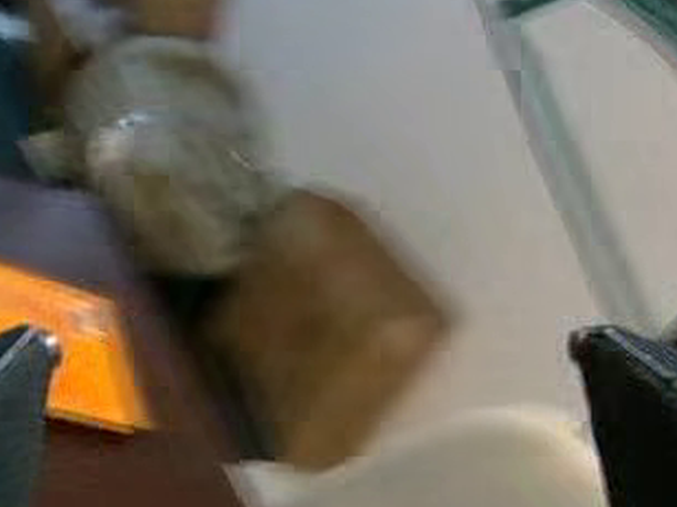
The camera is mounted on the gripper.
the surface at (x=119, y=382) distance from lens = 50cm
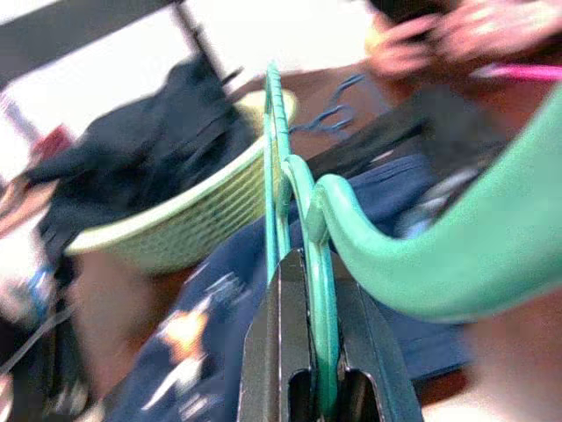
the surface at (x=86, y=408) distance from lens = 28cm
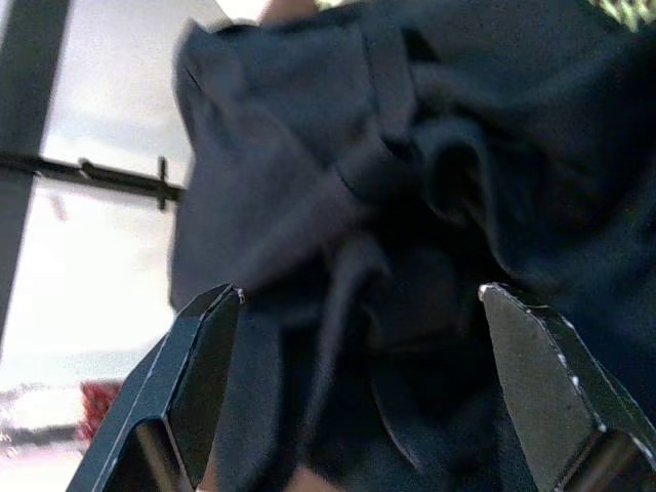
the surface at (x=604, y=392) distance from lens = 7cm
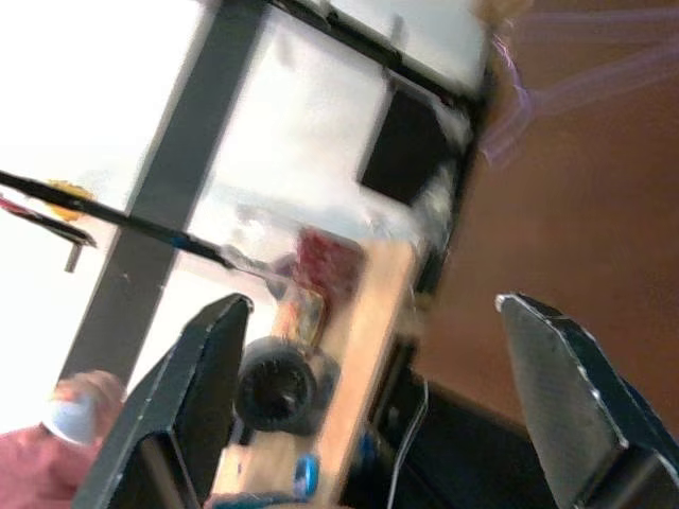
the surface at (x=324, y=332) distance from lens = 97cm
